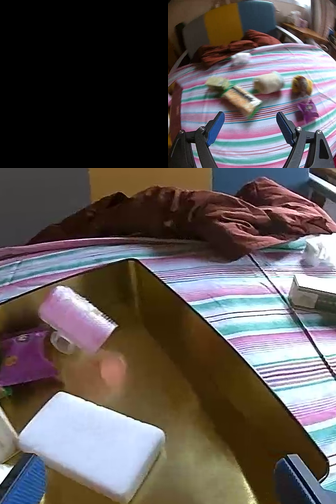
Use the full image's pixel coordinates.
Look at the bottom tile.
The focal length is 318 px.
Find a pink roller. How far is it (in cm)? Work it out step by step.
Location: (77, 319)
Edges: (61, 336), (89, 302)
Span in the image = √((89 − 61)² + (336 − 302)²) = 44 px
True span ≈ 3.9 cm
Distance from the camera = focal length × true span / span in the image = 318 × 3.9 / 44 = 28.2 cm
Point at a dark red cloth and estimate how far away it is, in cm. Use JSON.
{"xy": [192, 214], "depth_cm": 41.2}
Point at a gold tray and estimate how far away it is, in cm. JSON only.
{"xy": [264, 389], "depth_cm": 19.8}
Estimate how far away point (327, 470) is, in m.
0.154
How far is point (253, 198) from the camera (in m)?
0.668
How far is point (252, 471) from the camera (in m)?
0.212
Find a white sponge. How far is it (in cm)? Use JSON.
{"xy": [91, 453], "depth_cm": 20.3}
